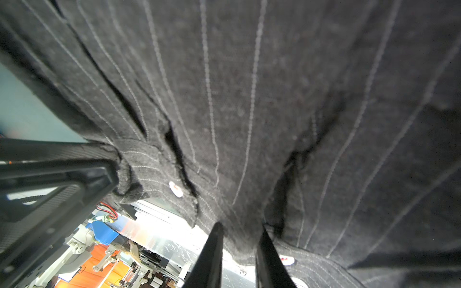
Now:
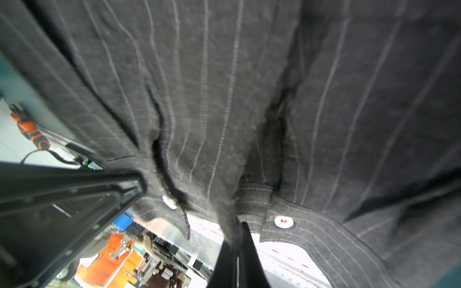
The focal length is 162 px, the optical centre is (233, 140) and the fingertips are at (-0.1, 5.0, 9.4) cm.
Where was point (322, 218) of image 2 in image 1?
[325, 261]
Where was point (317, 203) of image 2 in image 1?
[321, 248]
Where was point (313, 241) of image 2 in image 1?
[314, 277]
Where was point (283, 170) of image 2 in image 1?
[286, 215]
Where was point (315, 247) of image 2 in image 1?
[315, 283]
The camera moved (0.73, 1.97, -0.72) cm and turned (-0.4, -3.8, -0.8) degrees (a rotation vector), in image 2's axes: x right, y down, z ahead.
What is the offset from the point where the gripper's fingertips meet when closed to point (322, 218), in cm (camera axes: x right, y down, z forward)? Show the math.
Same point in image 1: (325, 261)
Lens distortion: small
Without the rotation = (325, 261) rotated by (0.4, 3.8, 0.8) degrees = (337, 266)
Parallax in y = 266 - 218 = 48 px
Pixels from centre = 266 - 140 = 126 px
Depth = (focal length × move down - pixels from centre × move ahead) / parallax = (162 × 1.97 - 126 × (-0.72)) / 48 = (319.14 - (-90.72)) / 48 = 409.86 / 48 = 8.5 cm
Right of the camera ≈ 4.7 cm
Down from the camera ≈ 3.9 cm
Offset = (right, down, depth) - fingertips = (4.7, 3.9, 8.5) - (-0.1, 5.0, 9.4) = (4.8, -1.1, -0.9) cm
Between the fingers? maybe
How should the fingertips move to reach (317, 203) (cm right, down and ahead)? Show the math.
Same point in image 1: (321, 248)
Lens distortion: small
Without the rotation = (321, 248) rotated by (0.4, 3.8, 0.8) degrees = (333, 252)
Parallax in y = 252 - 203 = 49 px
Pixels from centre = 252 - 140 = 112 px
Depth = (focal length × move down - pixels from centre × move ahead) / parallax = (162 × 1.97 - 112 × (-0.72)) / 49 = (319.14 - (-80.64)) / 49 = 399.78 / 49 = 8.2 cm
Right of the camera ≈ 4.2 cm
Down from the camera ≈ 3.0 cm
Offset = (right, down, depth) - fingertips = (4.2, 3.0, 8.2) - (-0.1, 5.0, 9.4) = (4.3, -2.0, -1.2) cm
Between the fingers? no
